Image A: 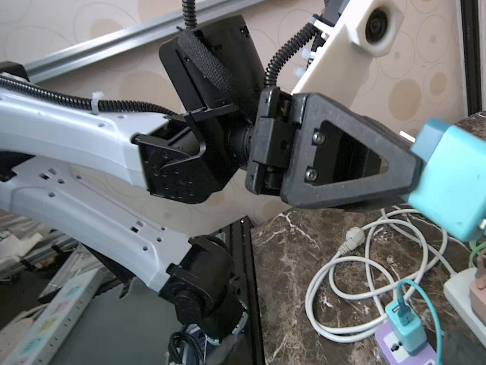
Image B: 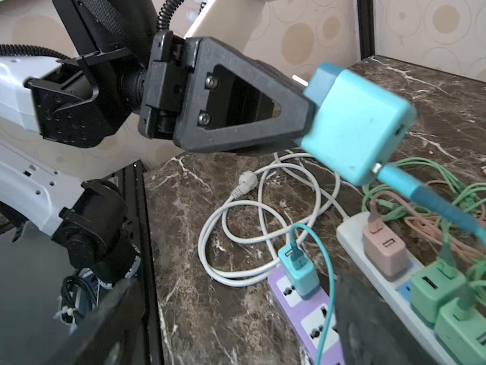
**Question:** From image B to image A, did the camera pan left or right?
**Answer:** Left

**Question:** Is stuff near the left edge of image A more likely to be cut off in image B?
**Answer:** Yes

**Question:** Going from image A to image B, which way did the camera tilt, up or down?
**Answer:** Down

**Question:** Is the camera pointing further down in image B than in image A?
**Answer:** Yes

